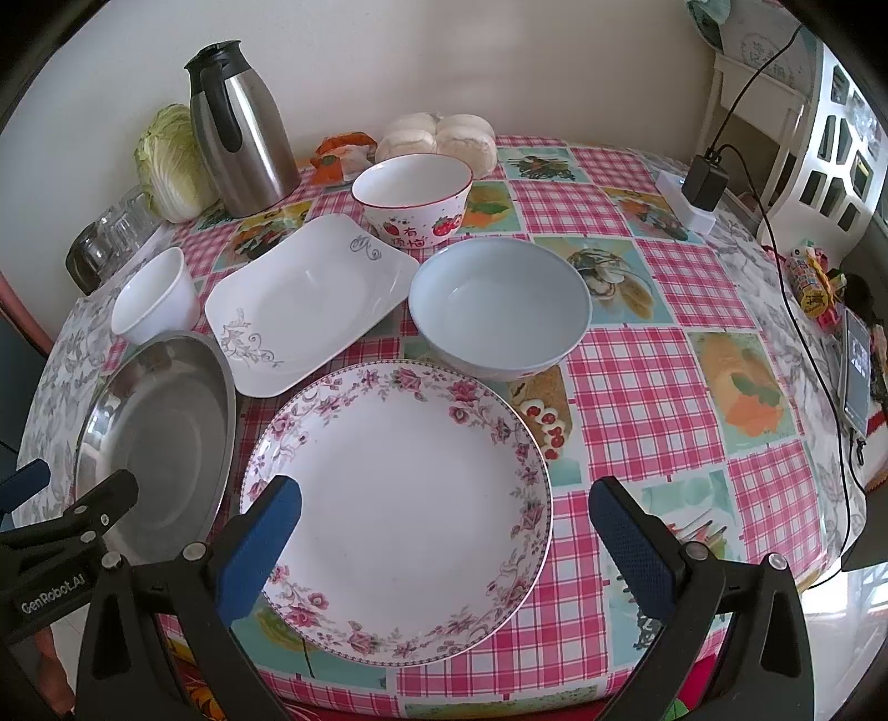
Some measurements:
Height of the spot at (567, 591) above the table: 0 centimeters
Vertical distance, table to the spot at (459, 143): 5 centimeters
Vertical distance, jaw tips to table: 7 centimeters
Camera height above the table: 21 centimeters
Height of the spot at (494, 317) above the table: 2 centimeters
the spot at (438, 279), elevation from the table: 4 centimeters
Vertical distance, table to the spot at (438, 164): 5 centimeters
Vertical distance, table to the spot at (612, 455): 0 centimeters
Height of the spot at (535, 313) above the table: 3 centimeters
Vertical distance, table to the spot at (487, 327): 2 centimeters
